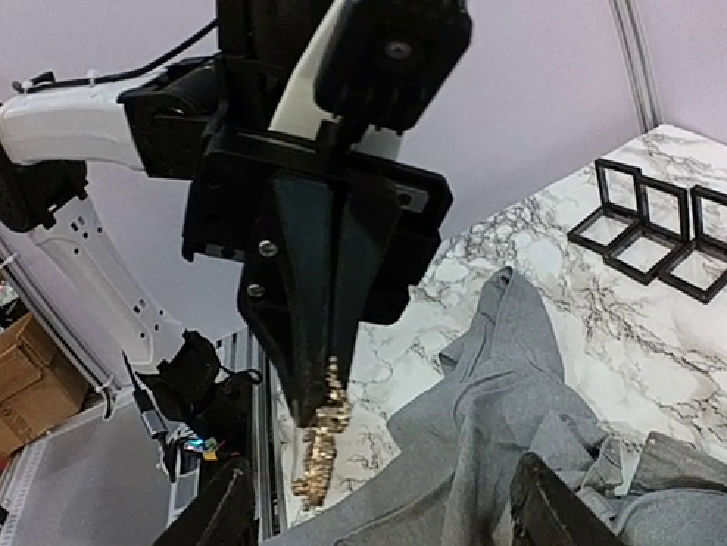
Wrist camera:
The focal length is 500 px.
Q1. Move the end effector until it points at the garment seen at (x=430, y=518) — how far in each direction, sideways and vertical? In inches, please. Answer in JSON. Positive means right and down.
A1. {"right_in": 1.7, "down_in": 10.6}

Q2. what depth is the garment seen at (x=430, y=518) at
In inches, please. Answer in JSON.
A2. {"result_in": 13.7}

